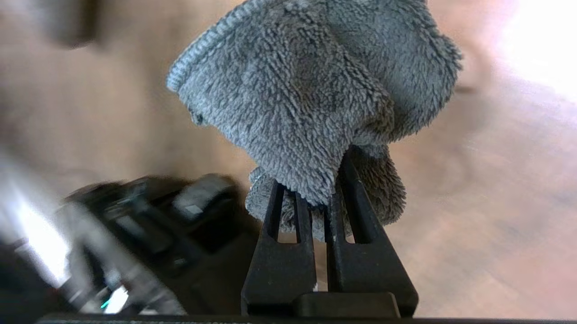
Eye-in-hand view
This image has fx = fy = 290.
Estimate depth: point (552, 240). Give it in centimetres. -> ~36.3 centimetres
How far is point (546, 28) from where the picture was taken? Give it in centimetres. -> ~27.9 centimetres
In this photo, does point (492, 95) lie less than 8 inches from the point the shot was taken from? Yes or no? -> no
